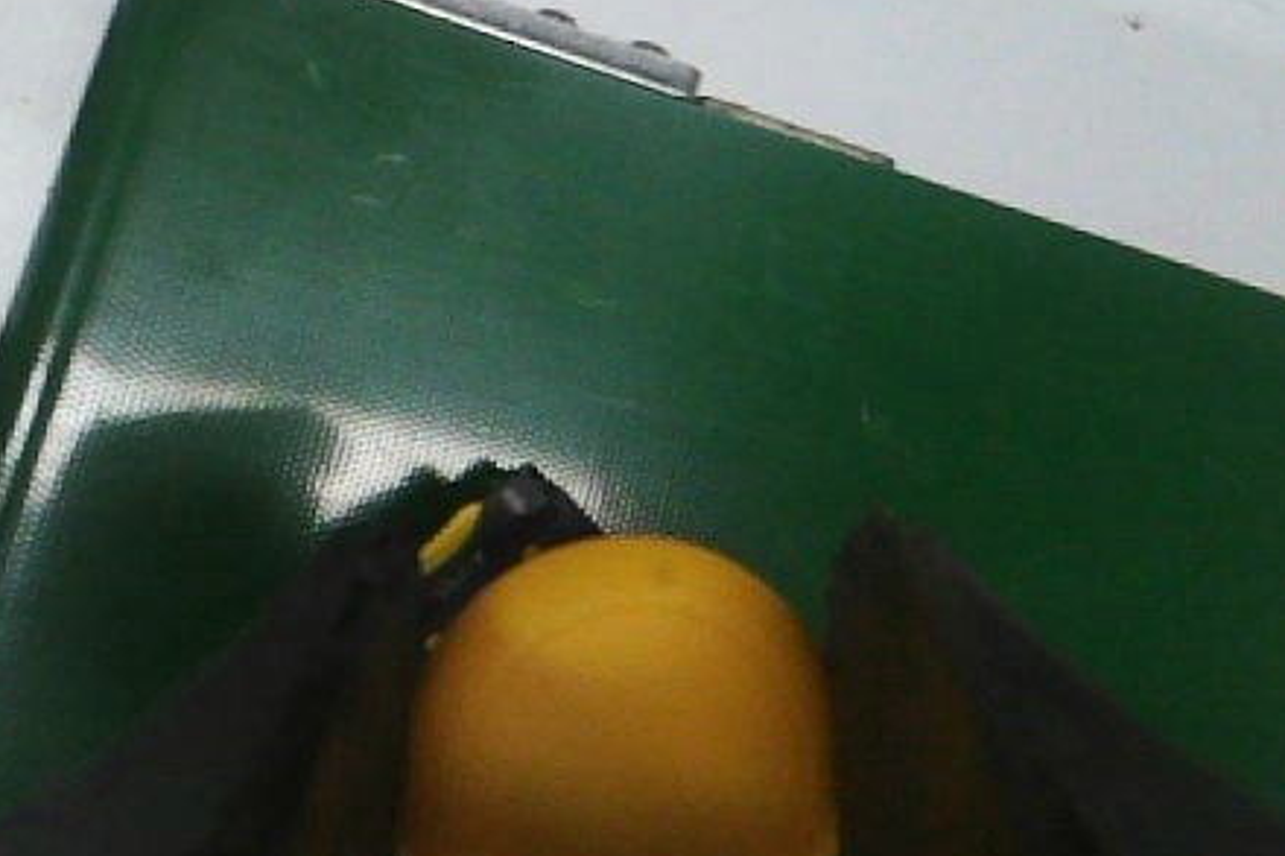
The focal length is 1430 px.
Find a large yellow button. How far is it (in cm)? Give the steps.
Location: (620, 822)
Edge pixels: (410, 780), (830, 780)
Span in the image = 830 - 410 = 420 px
Physical span ≈ 3.5 cm
Distance from the camera = focal length · physical span / span in the image = 1430 · 3.5 / 420 = 11.9 cm
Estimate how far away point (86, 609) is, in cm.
17.8
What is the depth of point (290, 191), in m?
0.190
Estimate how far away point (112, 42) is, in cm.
19.1
